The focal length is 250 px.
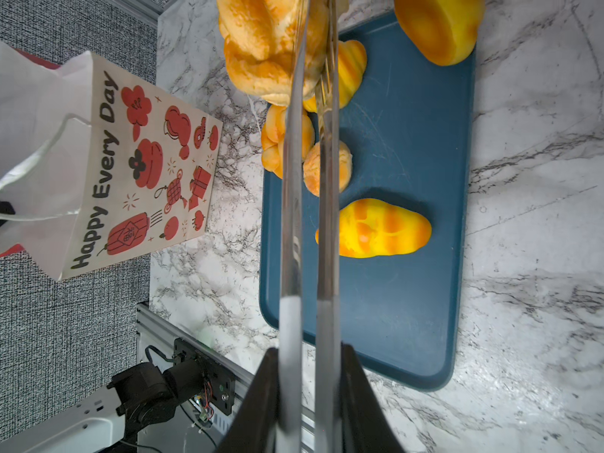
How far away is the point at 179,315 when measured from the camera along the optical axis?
0.58 m

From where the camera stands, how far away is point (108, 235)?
316 mm

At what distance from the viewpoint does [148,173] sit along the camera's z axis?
0.35m

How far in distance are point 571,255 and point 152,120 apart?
1.504 feet

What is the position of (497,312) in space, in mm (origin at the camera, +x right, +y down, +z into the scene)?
(183, 75, 235)

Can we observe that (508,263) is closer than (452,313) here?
Yes

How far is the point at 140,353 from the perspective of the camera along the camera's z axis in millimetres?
703

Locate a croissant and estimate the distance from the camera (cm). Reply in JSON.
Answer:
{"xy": [383, 227], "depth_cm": 25.6}

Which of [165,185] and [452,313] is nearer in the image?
[452,313]

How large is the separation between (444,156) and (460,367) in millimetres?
198

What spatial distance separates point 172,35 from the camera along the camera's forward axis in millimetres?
594

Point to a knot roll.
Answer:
[263, 51]

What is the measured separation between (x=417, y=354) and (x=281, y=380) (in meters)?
0.25

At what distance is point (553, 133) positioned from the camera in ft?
0.68

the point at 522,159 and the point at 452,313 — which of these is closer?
the point at 522,159

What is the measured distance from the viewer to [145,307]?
2.283ft

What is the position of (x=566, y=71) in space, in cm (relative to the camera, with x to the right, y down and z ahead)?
(22.1, -12.0, 20.3)

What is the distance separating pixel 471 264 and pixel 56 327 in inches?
32.33

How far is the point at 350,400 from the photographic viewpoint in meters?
0.07
